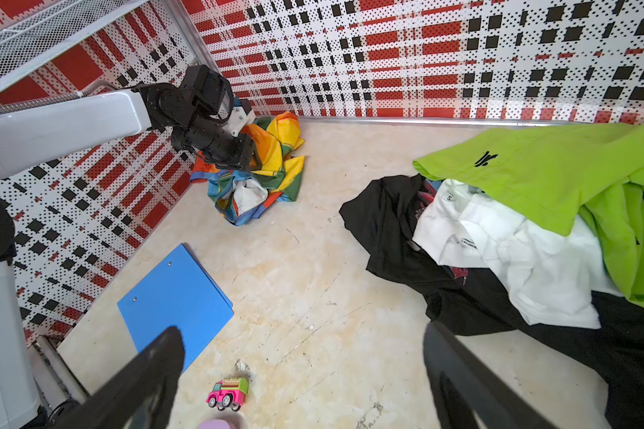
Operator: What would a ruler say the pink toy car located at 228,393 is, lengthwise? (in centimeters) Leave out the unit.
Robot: 5.1
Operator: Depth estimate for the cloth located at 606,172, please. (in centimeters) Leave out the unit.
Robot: 24.7
